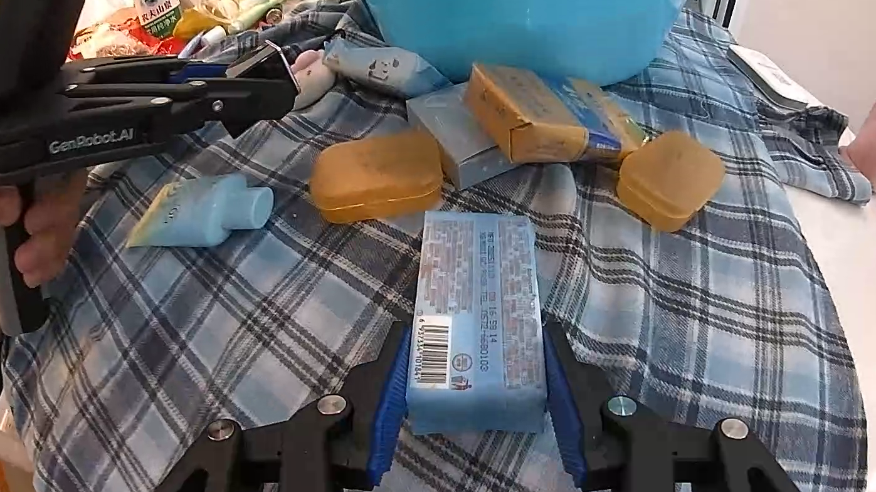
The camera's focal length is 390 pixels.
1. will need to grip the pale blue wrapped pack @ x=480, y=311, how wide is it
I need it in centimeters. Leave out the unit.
3.9
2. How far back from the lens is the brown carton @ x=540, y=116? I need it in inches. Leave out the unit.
6.0
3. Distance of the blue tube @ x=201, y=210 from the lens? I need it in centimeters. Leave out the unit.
15.4
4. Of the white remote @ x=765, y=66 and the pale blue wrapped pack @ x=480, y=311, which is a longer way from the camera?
white remote
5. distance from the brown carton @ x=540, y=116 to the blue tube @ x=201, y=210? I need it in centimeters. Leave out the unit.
16.5
